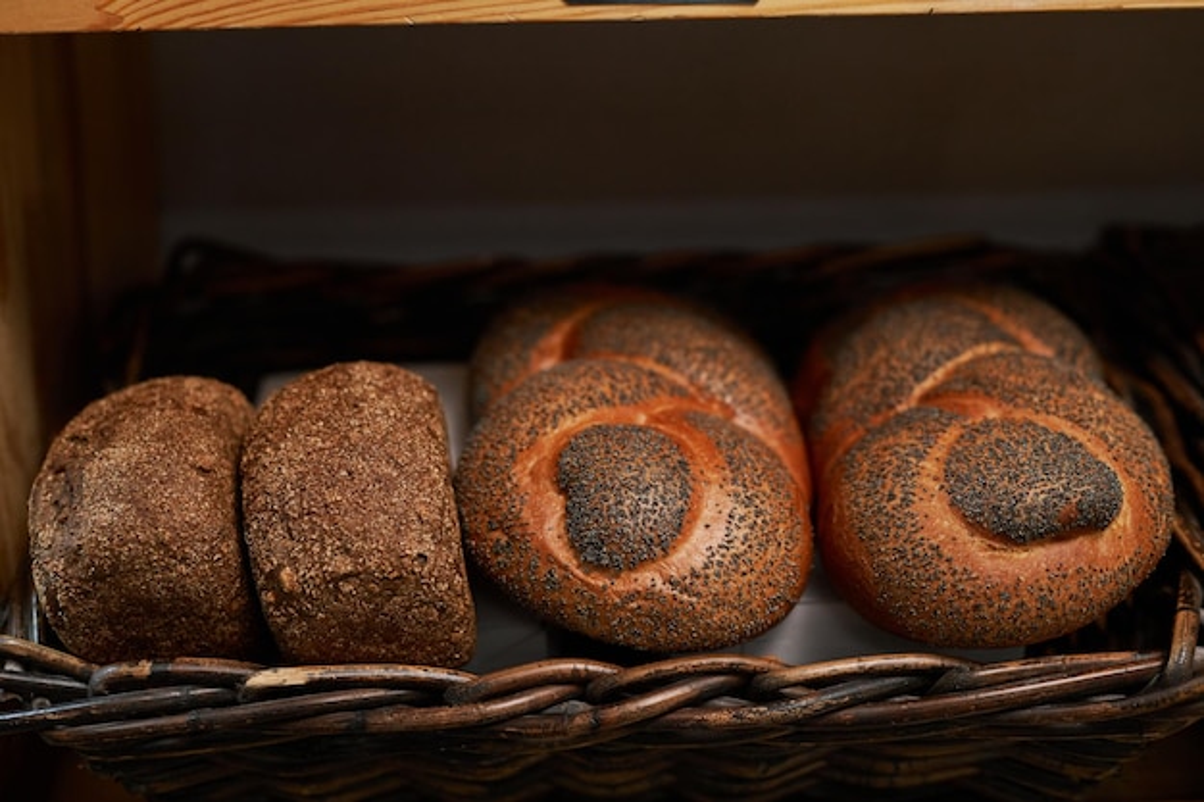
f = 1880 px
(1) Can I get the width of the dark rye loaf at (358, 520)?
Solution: 7.5 centimeters
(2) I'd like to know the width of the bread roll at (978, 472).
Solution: 13.2 centimeters
